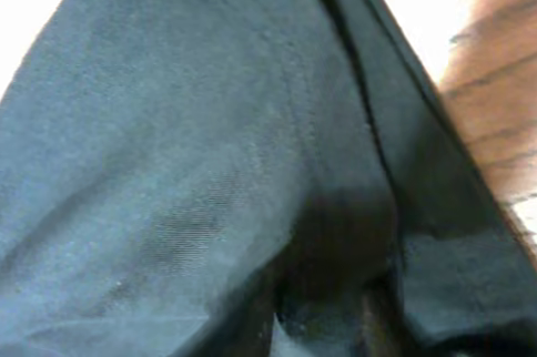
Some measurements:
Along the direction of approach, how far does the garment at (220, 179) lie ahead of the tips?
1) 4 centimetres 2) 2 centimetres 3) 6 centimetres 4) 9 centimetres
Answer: 2
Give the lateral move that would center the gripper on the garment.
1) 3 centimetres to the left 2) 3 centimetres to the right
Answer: 1
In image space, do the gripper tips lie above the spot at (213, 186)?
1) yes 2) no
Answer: 2
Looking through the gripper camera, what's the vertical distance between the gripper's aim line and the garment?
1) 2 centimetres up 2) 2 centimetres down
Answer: 1
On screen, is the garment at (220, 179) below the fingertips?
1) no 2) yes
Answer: 1
